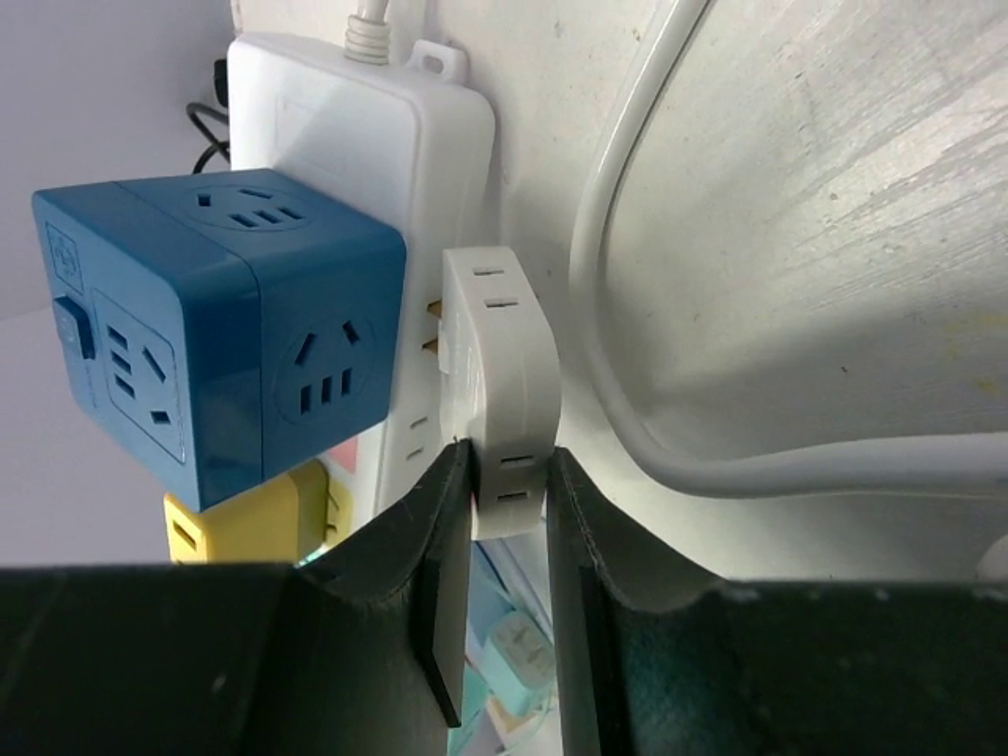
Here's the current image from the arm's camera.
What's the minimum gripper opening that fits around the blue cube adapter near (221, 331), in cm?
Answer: roughly 8.1 centimeters
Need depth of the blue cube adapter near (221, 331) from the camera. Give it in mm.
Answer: The camera is 120 millimeters from the blue cube adapter near (221, 331).
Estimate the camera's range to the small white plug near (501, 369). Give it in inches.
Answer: 5.1 inches or so.
